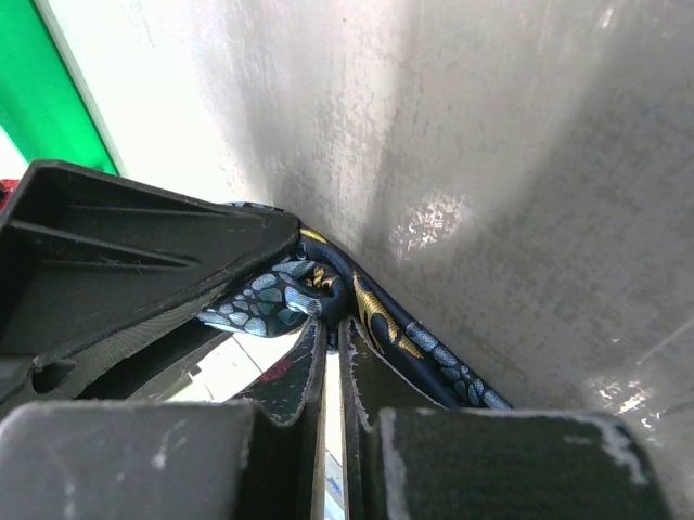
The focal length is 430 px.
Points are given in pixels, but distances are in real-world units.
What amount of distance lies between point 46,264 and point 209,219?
4.8 centimetres

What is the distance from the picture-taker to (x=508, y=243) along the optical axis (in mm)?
80

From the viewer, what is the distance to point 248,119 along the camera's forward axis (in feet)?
0.444

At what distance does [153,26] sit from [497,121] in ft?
0.474

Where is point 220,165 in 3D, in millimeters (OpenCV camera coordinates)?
(-53, -41, 177)

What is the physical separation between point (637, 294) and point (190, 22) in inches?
5.51

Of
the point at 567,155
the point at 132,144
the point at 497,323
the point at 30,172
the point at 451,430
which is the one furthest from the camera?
the point at 132,144

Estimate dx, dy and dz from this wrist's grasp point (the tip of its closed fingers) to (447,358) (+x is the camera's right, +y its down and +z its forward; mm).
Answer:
(31, 5, -35)

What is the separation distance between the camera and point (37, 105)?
1.042 feet

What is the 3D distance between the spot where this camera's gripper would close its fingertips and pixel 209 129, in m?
0.090

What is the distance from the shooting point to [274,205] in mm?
156

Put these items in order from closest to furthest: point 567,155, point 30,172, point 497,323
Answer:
point 567,155
point 497,323
point 30,172

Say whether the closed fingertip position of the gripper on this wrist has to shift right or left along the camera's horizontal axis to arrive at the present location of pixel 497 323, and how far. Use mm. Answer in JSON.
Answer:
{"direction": "right", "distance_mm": 37}

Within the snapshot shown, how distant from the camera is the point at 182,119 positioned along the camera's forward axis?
0.183 meters

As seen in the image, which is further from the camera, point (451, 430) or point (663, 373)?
point (663, 373)

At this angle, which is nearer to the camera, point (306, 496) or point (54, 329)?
point (306, 496)

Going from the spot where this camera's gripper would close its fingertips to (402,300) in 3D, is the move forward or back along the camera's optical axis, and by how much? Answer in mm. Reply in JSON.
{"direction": "back", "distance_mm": 28}

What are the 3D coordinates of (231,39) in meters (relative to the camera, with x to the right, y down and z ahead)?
(-0.032, -0.063, 0.118)

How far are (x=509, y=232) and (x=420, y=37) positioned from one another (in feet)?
0.123

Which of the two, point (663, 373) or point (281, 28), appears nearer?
point (663, 373)

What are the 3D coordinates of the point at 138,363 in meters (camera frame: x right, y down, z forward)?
(-0.066, 0.032, 0.133)

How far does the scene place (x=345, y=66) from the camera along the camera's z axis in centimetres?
8.8

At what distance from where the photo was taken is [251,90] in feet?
0.407

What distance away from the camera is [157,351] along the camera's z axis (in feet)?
0.450

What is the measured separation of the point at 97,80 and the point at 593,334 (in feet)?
1.012

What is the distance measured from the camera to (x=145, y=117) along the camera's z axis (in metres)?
0.227
